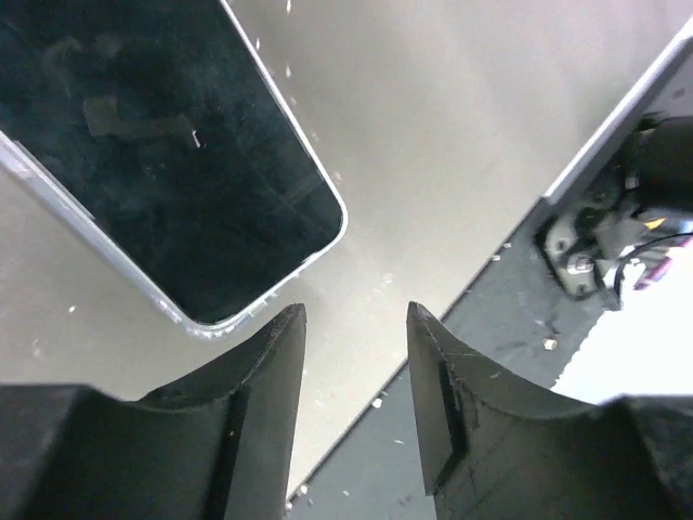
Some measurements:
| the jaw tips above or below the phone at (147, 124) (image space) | below |
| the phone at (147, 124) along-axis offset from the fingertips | 1.2 inches |
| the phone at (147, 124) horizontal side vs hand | left |
